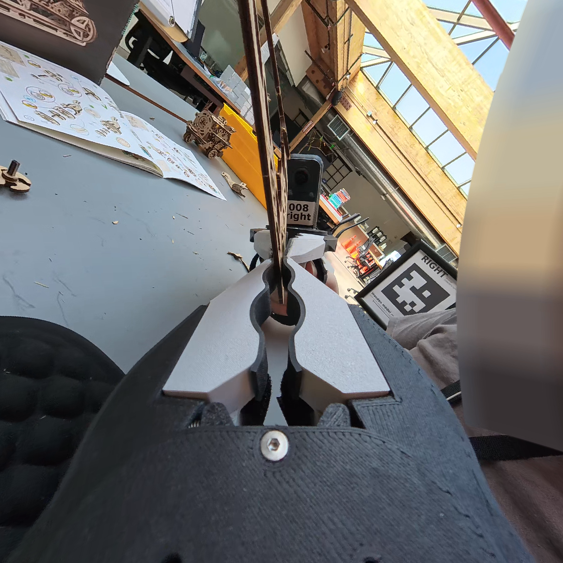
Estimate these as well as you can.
the yellow bin seen at [243, 152] vs the point at [48, 151], which is further away
=> The yellow bin seen at [243, 152]
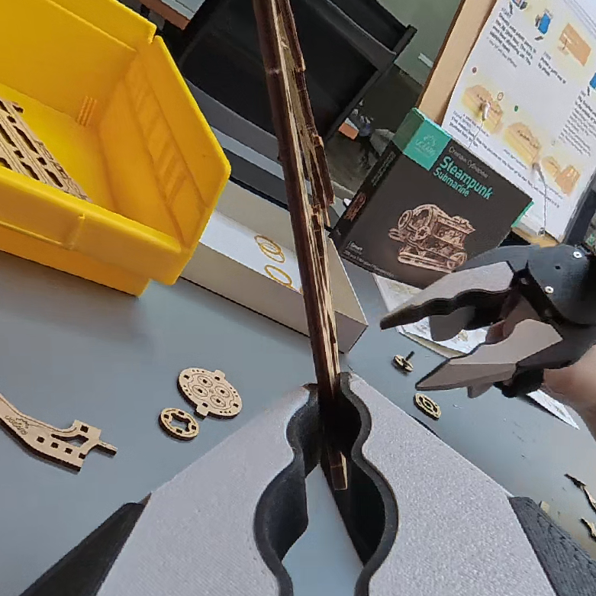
the model kit box seen at [428, 215] vs the instruction sheet seen at [571, 25], which is further away
=> The instruction sheet
